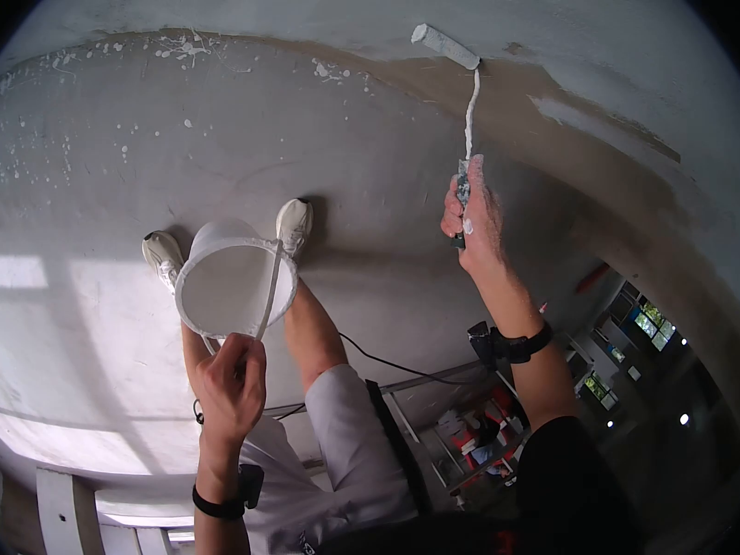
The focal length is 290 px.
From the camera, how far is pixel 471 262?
0.328 m

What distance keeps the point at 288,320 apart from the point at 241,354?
38.8 centimetres

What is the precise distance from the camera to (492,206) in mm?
298

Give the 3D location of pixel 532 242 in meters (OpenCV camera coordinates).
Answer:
(1.174, -0.267, 1.809)

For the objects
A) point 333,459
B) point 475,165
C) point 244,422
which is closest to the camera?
point 244,422

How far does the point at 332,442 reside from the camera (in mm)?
431

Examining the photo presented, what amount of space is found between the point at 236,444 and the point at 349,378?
10.99 inches

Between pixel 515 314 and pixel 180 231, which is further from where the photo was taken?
pixel 180 231

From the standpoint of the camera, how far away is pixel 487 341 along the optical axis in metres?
0.356

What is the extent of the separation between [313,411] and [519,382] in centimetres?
35.6

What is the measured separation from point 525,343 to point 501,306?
0.057m

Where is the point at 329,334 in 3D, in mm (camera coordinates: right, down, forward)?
(-89, 125, 614)

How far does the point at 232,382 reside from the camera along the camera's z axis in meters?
0.244

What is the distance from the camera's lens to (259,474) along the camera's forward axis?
0.290 metres

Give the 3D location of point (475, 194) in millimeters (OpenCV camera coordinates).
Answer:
(121, -96, 302)

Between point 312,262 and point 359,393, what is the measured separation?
590 millimetres

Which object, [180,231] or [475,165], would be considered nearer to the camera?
[475,165]

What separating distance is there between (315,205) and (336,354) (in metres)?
0.493

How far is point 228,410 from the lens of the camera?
0.771ft

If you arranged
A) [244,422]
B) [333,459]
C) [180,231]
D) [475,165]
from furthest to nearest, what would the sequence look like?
1. [180,231]
2. [333,459]
3. [475,165]
4. [244,422]

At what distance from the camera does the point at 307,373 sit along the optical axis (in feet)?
1.743

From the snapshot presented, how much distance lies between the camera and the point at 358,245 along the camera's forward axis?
1.055 metres
